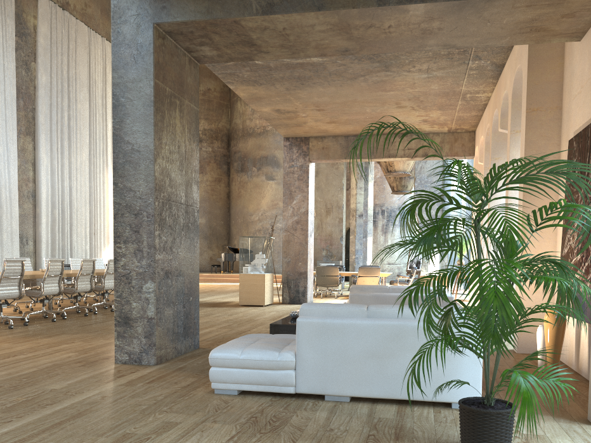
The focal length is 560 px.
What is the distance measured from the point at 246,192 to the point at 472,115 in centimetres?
1768

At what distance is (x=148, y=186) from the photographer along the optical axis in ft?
18.0

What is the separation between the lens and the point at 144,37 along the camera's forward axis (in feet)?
18.3

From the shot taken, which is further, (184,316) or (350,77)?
(350,77)

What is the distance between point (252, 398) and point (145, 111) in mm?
2981

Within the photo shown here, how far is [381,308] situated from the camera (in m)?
4.11

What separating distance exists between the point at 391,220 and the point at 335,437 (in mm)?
23100

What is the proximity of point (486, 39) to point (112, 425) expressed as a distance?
4952mm

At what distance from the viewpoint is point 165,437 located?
3158 mm

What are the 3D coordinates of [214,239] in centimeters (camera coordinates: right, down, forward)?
(-415, 93, 2859)

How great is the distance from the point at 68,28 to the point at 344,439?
61.0 feet

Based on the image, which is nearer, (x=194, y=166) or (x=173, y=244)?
(x=173, y=244)

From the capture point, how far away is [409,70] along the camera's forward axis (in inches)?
336

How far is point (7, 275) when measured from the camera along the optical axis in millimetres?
8130

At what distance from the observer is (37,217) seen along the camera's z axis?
16.7 metres

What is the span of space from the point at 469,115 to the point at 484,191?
28.4ft

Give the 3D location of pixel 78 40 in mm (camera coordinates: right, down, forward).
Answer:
(-6999, -5755, 19048)

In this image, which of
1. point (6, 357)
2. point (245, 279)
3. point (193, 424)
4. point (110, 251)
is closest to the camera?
point (193, 424)

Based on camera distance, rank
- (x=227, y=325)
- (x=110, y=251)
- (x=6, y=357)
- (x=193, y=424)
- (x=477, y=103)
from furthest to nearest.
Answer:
(x=110, y=251) → (x=477, y=103) → (x=227, y=325) → (x=6, y=357) → (x=193, y=424)

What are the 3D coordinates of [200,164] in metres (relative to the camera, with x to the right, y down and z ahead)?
(-4.72, -2.79, 28.51)

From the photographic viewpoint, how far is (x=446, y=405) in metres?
3.91

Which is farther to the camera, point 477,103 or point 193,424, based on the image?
point 477,103

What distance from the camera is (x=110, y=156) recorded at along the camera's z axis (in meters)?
20.6
